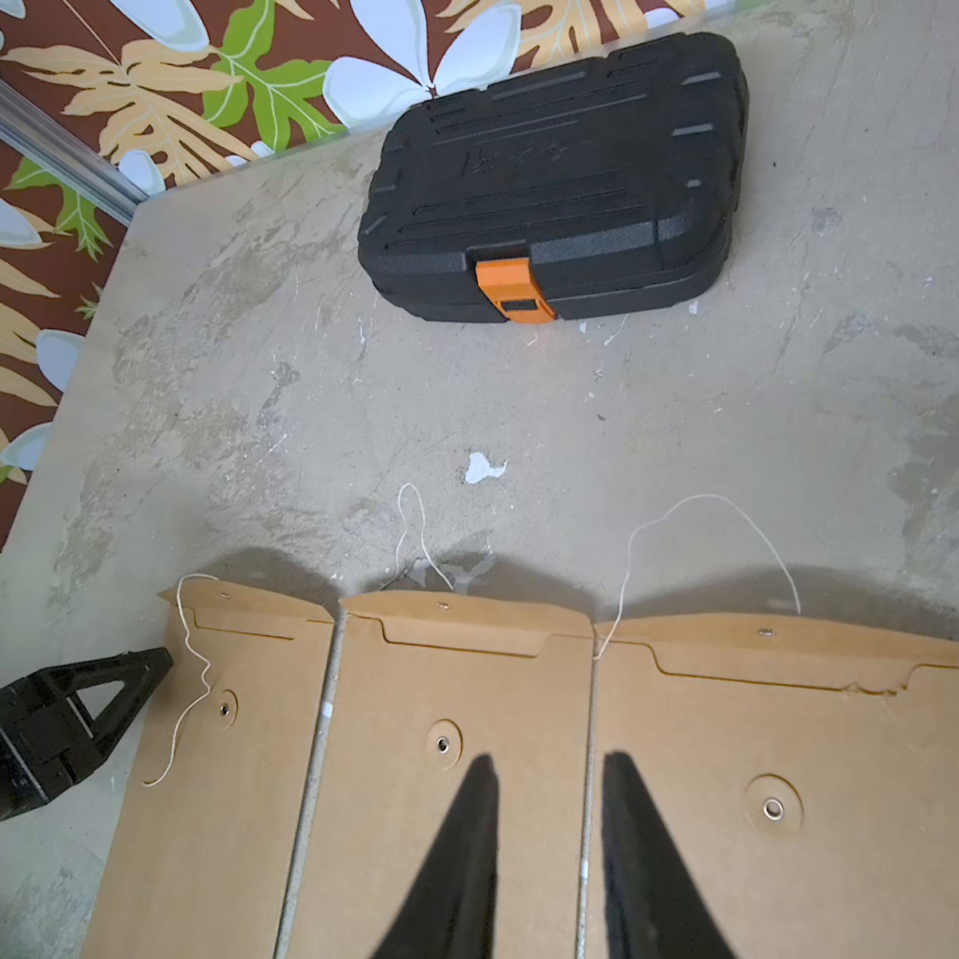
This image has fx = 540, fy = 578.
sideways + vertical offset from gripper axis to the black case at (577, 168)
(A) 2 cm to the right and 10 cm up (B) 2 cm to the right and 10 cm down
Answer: (A) 2 cm to the right and 10 cm up
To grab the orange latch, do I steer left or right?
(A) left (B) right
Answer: (A) left
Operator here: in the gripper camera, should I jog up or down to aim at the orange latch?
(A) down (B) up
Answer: (B) up
